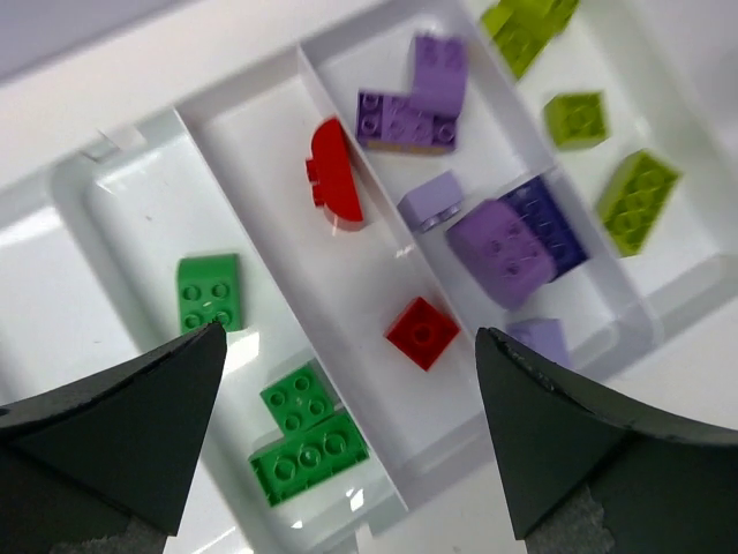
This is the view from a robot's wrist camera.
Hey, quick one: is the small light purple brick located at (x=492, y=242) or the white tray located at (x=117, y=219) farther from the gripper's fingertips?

the white tray

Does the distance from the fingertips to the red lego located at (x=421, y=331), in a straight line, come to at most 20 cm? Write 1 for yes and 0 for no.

1

